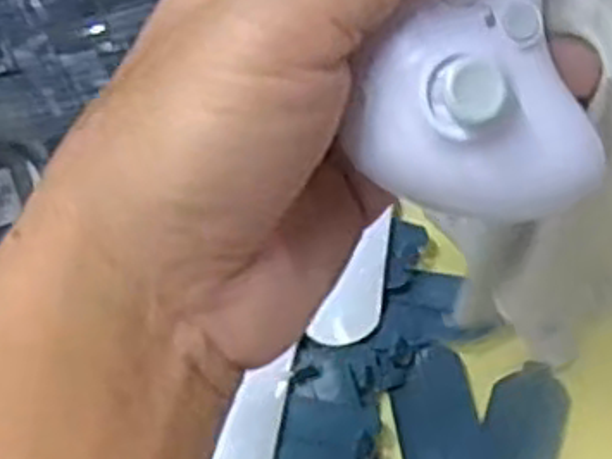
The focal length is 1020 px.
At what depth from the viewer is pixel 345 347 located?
0.440m

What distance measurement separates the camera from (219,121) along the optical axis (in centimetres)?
21.3

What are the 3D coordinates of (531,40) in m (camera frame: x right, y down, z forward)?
(0.055, -0.046, 0.243)

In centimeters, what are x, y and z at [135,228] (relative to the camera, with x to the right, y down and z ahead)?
(-3.3, -0.1, 22.2)

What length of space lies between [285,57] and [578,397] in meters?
0.247

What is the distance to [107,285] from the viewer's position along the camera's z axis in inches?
8.84

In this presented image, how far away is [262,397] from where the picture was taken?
433 millimetres

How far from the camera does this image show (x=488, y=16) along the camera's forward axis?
0.239 metres

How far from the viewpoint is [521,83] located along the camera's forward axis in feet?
0.792

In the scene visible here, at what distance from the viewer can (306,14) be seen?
0.699 ft

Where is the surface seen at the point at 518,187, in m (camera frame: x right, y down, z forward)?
(0.053, -0.010, 0.248)

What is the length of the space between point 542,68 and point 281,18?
0.071 meters

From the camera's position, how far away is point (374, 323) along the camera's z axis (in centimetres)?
45.1

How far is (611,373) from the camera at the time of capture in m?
0.409
